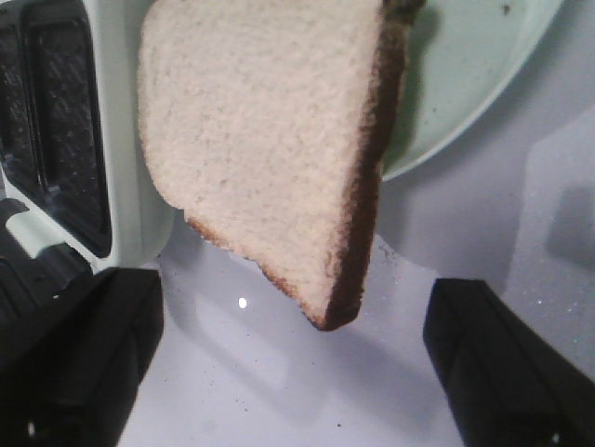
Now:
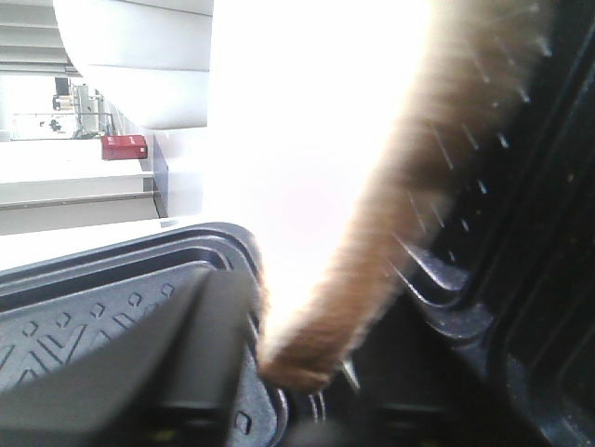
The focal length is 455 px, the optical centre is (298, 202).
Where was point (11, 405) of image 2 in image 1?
out of view
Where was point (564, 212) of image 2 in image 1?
[36, 122]
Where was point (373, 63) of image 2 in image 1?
out of view
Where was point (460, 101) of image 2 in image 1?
out of view
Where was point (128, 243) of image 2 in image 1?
out of view
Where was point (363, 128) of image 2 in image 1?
out of view
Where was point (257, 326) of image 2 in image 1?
out of view
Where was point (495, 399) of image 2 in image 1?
on the gripper
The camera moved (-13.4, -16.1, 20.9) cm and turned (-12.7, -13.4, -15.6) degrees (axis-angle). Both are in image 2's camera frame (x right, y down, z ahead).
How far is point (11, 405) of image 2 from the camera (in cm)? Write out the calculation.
Same point in image 1: out of view, so can't triangulate
Depth by eye ≈ 6.2 cm
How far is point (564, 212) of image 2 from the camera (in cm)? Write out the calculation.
Same point in image 1: (36, 122)
Lens distortion: small
Corrected for the turn = (36, 122) rotated by (12.7, 13.4, 15.6) degrees = (191, -28)
Parallax in x = 191 - 564 = -373 px
Pixels from centre = 191 - 298 = -107 px
Depth = (focal length · move right - pixels from centre · move ahead) / parallax = (455 · (-13.4) - (-107) · 20.9) / (-373) = (-6097 - (-2236.3)) / (-373) = -3860.7 / (-373) = 10.4 cm
